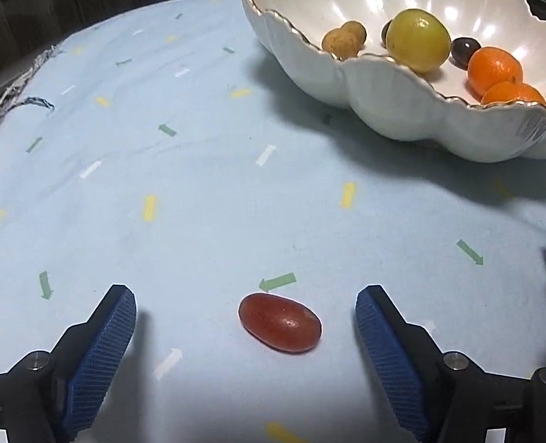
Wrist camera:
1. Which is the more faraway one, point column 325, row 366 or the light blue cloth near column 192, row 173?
The light blue cloth near column 192, row 173
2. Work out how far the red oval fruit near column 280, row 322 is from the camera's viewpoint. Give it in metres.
Approximately 0.12 metres
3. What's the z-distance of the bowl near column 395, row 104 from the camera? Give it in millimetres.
Approximately 137 millimetres
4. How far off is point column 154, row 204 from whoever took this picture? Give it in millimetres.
Approximately 164 millimetres
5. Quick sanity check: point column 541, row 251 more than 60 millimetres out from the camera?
Yes
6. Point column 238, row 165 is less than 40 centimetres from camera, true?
Yes
